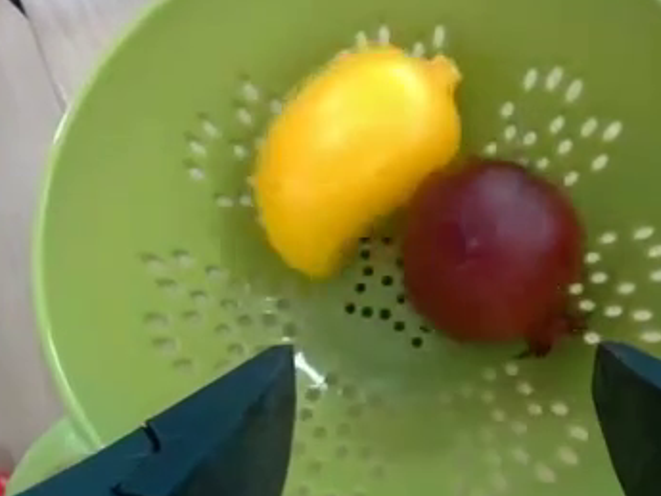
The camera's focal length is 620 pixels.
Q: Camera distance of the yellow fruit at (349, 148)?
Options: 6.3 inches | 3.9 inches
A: 6.3 inches
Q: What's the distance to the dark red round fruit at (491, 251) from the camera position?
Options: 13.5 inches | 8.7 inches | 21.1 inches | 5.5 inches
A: 5.5 inches
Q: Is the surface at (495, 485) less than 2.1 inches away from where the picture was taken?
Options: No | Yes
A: No
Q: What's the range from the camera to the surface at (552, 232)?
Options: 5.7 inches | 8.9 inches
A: 5.7 inches
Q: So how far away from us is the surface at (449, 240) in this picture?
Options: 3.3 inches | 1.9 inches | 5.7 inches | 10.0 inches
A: 5.7 inches
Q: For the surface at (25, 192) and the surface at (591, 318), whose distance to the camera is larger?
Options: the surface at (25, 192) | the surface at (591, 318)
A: the surface at (25, 192)
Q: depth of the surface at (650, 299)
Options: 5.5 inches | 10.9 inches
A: 5.5 inches
